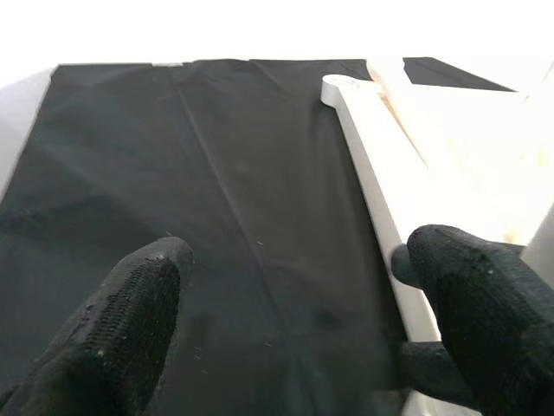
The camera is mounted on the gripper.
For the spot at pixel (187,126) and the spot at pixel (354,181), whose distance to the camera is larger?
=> the spot at pixel (187,126)
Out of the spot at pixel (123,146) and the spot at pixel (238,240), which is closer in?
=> the spot at pixel (238,240)
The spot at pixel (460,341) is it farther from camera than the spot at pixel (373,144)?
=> no
